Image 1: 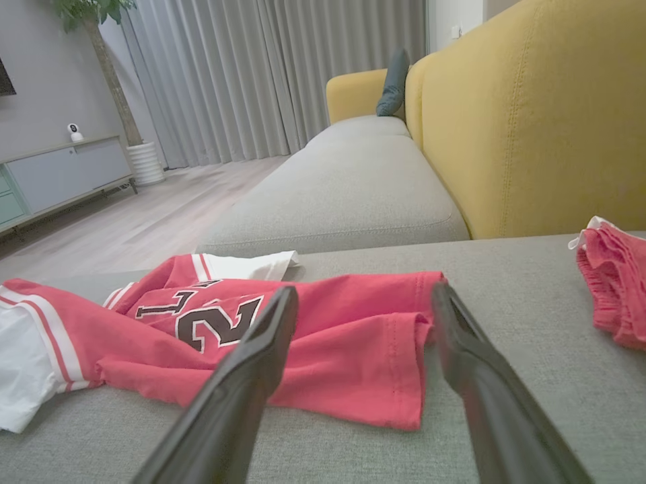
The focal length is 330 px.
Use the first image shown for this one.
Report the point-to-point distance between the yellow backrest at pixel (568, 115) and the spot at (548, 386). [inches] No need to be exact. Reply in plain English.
Going straight from the yellow backrest at pixel (568, 115) to the spot at (548, 386) covers 16 inches.
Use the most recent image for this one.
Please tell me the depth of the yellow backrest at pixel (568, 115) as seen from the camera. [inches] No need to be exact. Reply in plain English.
The yellow backrest at pixel (568, 115) has a depth from the camera of 17 inches.
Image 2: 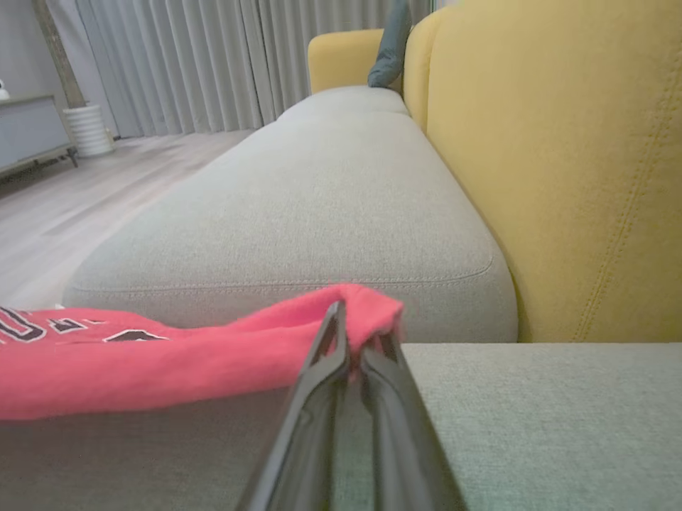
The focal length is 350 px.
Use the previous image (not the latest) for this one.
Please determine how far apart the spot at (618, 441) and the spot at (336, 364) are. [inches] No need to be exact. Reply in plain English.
In the real scene, the spot at (618, 441) and the spot at (336, 364) are separated by 7 inches, point to point.
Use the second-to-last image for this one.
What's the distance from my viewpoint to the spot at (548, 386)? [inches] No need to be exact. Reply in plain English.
The spot at (548, 386) sits 7 inches from the camera.
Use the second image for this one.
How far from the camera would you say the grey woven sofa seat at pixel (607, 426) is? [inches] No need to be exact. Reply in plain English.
The grey woven sofa seat at pixel (607, 426) sits 6 inches from the camera.
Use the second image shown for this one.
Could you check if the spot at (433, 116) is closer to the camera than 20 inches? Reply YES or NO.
NO.
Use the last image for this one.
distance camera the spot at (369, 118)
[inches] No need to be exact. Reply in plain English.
From where the picture was taken, the spot at (369, 118) is about 45 inches away.
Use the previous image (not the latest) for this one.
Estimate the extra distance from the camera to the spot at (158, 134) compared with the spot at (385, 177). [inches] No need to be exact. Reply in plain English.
Along the optical axis, the spot at (158, 134) lies beyond the spot at (385, 177) by 130 inches.
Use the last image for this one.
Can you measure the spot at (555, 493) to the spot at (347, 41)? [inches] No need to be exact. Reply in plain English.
The distance separating the spot at (555, 493) and the spot at (347, 41) is roughly 104 inches.
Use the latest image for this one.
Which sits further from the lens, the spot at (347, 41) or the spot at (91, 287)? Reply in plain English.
Out of the spot at (91, 287) and the spot at (347, 41), the one further from the camera is the spot at (347, 41).
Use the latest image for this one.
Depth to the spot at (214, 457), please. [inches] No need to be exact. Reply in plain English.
The spot at (214, 457) has a depth from the camera of 6 inches.
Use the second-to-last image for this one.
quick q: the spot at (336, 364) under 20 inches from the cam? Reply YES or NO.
YES.
